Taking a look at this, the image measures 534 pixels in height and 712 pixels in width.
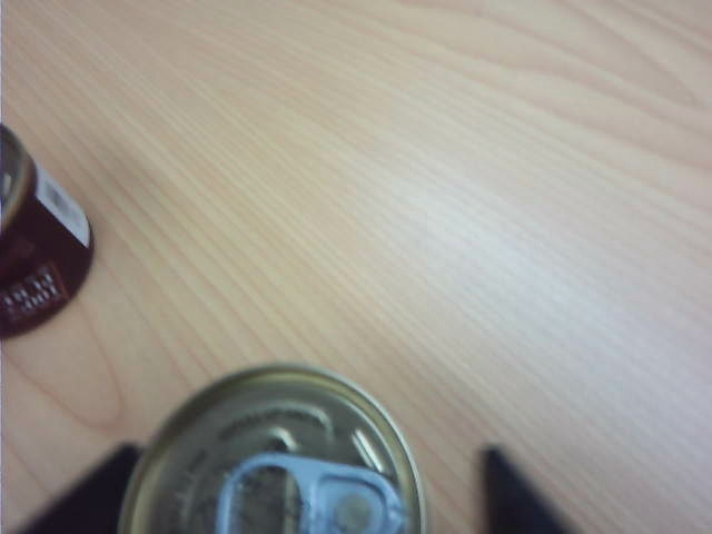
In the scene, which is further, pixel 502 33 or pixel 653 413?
pixel 502 33

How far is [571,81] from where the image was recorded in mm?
186

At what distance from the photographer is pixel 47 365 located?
0.148 metres

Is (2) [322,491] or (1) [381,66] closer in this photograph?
(2) [322,491]

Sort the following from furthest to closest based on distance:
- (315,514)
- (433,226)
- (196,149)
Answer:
(196,149)
(433,226)
(315,514)

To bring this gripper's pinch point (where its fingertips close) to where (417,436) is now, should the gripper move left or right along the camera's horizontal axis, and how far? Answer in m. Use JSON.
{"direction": "right", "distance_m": 0.023}

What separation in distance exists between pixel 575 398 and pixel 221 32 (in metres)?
0.192

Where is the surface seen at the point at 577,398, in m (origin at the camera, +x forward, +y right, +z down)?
(0.134, 0.057, 0.035)

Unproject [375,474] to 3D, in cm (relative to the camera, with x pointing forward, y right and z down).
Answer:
(9.3, 0.2, 3.8)

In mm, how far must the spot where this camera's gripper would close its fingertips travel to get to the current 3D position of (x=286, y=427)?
9

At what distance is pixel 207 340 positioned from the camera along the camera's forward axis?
14.8 cm

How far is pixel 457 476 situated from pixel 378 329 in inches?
1.72

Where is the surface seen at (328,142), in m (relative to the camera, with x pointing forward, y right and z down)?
(0.181, -0.012, -0.044)

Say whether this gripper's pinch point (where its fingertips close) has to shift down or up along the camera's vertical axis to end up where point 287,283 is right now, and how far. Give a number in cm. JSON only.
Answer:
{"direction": "up", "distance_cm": 3.2}

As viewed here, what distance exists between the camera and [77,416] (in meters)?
0.141

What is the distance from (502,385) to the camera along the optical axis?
0.137 metres

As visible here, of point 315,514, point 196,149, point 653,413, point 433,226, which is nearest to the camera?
point 315,514

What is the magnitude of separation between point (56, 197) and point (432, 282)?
0.368 ft

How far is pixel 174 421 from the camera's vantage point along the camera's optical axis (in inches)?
3.96

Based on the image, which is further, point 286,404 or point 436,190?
point 436,190

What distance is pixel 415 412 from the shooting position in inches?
5.32

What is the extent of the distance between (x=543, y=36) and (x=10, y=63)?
0.721ft

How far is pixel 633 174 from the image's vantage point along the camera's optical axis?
0.166 metres

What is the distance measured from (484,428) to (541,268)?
51 mm

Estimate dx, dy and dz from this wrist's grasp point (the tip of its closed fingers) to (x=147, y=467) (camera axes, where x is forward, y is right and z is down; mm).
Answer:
(1, -32, 1)

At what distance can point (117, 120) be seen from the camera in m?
0.193

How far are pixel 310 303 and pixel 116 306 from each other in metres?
0.060
